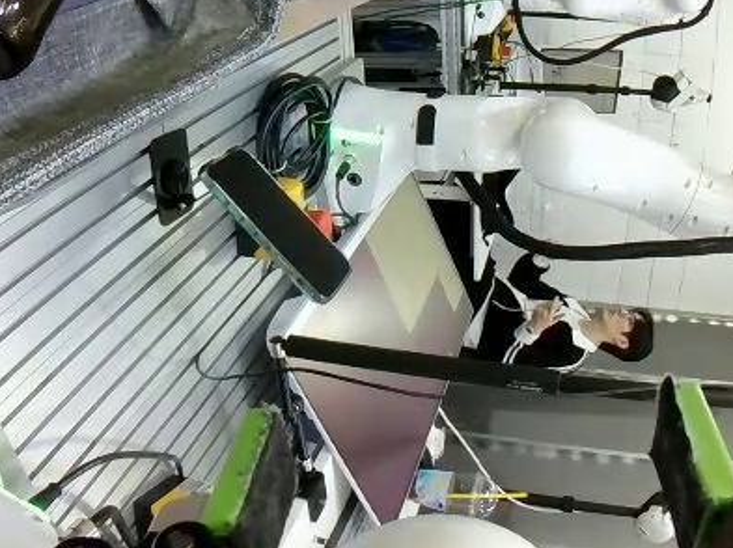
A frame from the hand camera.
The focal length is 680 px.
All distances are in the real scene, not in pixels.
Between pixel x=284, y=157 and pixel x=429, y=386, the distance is 0.6m.
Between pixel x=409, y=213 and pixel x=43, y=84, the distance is 1.0m.
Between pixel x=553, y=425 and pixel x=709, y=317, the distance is 1.2m.
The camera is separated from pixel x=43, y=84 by 0.3m.
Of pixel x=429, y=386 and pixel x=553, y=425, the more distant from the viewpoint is pixel x=553, y=425.
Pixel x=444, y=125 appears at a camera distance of 0.9m.
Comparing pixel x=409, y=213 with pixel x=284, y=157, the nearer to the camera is pixel x=284, y=157.
